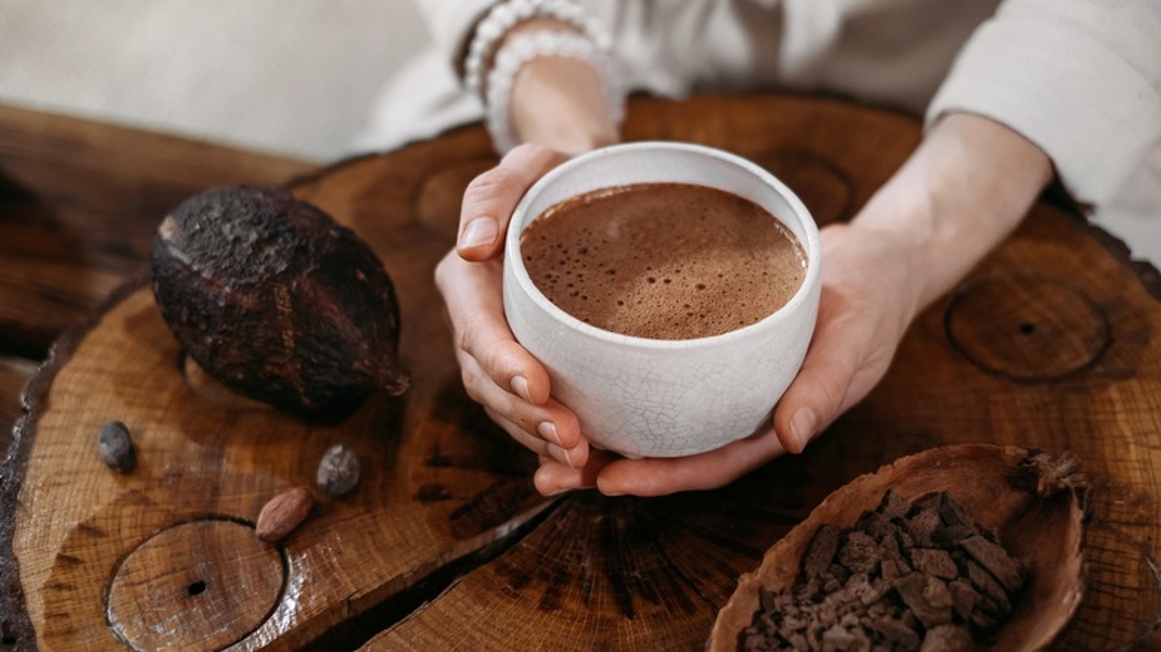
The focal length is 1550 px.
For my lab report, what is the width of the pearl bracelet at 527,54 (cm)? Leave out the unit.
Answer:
5.8
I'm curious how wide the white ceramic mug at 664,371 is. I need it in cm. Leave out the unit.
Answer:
10.0
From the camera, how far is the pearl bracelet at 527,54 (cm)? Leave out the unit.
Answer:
68.7
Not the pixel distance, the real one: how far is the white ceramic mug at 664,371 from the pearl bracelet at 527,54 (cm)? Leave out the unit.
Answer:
25.5
